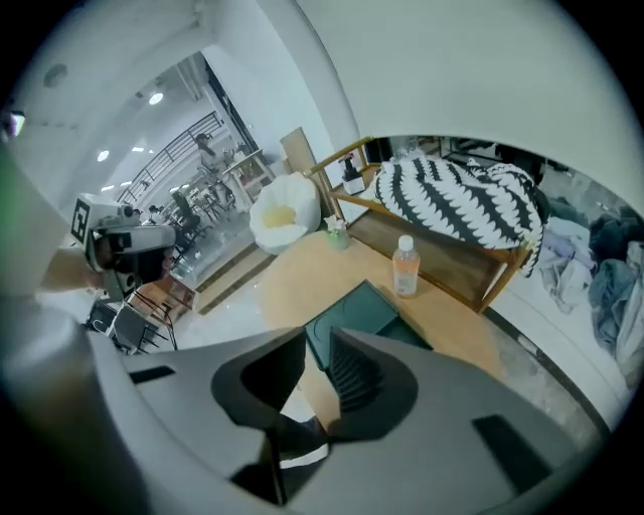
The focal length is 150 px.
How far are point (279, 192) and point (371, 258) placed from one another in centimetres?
141.8

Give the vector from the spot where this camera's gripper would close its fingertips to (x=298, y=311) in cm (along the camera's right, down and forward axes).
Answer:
(-7.6, 16.1, 45.4)

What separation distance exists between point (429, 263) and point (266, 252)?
1567 mm

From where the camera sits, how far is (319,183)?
1.331m

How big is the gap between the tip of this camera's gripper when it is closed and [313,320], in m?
0.358

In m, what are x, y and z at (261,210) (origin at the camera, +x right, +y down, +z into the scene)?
(-0.681, -0.521, 1.662)

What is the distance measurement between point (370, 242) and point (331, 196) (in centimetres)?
26.8

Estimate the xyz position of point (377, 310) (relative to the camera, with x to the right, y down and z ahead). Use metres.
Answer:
(0.154, 0.146, 0.378)

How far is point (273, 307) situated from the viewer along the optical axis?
0.618m

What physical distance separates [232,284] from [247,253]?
1.394ft

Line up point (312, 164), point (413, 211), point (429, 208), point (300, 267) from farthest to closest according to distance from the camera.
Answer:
1. point (312, 164)
2. point (300, 267)
3. point (413, 211)
4. point (429, 208)

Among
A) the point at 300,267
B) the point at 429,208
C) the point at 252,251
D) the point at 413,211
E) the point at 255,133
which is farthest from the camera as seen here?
the point at 255,133

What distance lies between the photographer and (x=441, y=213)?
24.1 cm

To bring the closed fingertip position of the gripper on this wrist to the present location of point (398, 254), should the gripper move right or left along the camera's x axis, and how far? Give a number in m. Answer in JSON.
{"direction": "right", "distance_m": 0.188}

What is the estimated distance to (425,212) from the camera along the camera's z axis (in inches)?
10.48

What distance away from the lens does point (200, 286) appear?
5.475 ft

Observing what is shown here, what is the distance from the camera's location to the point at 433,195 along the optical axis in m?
0.247

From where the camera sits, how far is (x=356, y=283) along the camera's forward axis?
54.6 centimetres

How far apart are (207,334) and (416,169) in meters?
2.095

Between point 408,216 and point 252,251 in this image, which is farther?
point 252,251

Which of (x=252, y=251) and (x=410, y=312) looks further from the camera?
(x=252, y=251)

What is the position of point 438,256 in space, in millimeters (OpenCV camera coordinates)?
(439, 5, 483)

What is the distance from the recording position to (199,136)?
2783mm

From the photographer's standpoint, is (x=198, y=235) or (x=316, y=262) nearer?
(x=316, y=262)

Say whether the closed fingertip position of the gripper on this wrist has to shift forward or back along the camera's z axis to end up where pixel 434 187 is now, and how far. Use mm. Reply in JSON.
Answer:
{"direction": "forward", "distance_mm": 147}

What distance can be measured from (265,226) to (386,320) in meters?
1.523

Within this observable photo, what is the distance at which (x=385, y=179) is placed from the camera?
368mm
